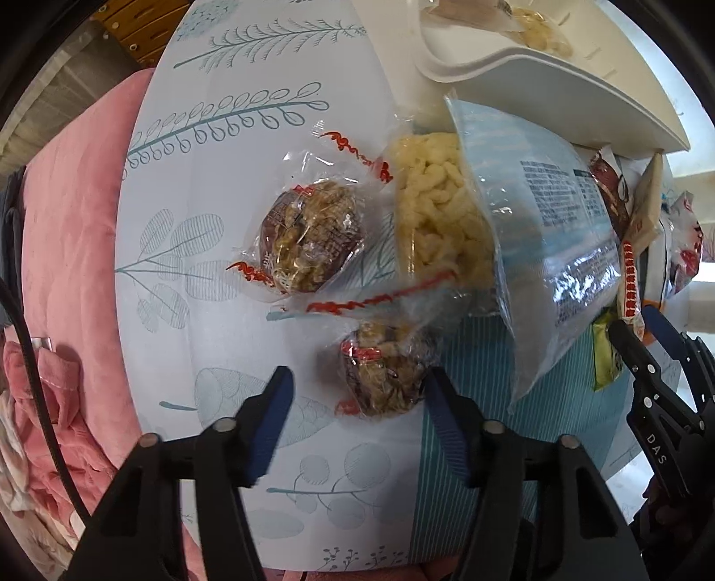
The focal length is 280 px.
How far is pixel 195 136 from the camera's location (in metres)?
0.132

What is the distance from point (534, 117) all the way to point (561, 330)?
12.0 cm

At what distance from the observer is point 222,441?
0.066m

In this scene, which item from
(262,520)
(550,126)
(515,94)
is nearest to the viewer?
(515,94)

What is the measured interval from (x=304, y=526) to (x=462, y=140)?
9.82 inches

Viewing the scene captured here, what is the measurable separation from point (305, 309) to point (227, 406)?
0.077 meters

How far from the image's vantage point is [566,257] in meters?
0.095

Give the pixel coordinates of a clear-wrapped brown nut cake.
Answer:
(384, 380)

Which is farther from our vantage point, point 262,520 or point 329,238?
point 262,520

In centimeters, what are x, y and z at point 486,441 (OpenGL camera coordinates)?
(3.9, -4.1, -6.8)

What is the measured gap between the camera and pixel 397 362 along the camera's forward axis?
112 mm

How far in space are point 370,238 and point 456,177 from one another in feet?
0.172

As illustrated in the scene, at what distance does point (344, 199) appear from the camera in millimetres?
115

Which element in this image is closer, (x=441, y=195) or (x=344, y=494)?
(x=441, y=195)

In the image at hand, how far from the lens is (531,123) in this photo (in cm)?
9.8

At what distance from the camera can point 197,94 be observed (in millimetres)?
129

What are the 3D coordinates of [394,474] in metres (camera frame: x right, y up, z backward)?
(0.025, -0.110, -0.151)

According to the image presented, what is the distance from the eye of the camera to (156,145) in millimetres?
131
